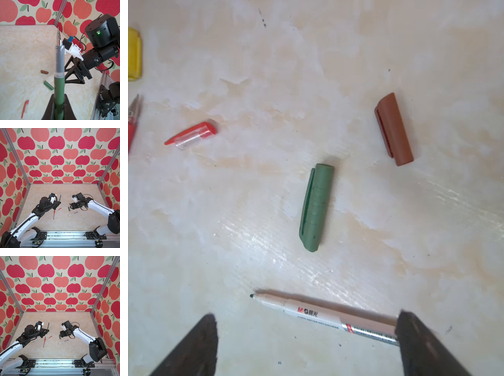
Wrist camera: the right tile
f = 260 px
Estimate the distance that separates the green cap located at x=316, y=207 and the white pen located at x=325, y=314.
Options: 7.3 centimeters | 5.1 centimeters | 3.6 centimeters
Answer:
7.3 centimeters
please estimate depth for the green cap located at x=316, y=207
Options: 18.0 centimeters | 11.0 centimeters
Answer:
18.0 centimeters
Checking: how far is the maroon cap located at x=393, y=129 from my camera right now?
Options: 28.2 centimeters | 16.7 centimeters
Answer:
16.7 centimeters
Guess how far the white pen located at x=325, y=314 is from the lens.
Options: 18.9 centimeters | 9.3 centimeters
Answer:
18.9 centimeters
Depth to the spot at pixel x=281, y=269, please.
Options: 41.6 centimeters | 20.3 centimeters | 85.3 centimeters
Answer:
20.3 centimeters
